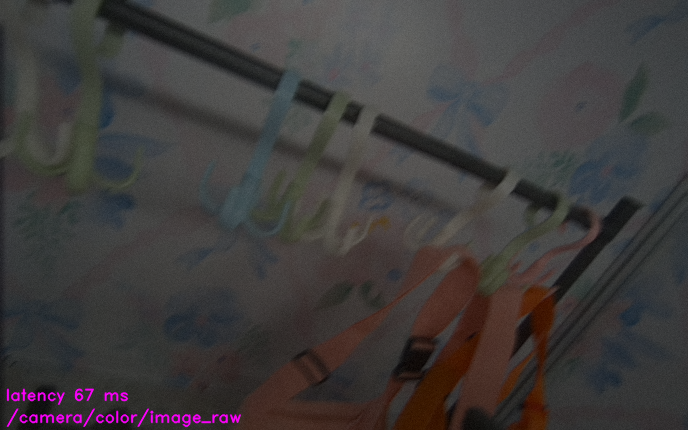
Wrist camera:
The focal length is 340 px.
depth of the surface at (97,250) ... 49.8 centimetres.
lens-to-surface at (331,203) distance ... 30.6 centimetres.
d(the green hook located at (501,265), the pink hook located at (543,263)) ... 7.2 centimetres.
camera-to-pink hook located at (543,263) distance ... 45.7 centimetres.
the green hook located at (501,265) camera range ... 42.2 centimetres.
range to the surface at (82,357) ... 55.8 centimetres.
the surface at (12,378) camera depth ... 48.4 centimetres.
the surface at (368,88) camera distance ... 53.5 centimetres.
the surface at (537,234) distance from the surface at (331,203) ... 24.6 centimetres.
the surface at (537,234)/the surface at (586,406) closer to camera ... The surface at (537,234).
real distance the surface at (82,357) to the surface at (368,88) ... 66.0 centimetres.
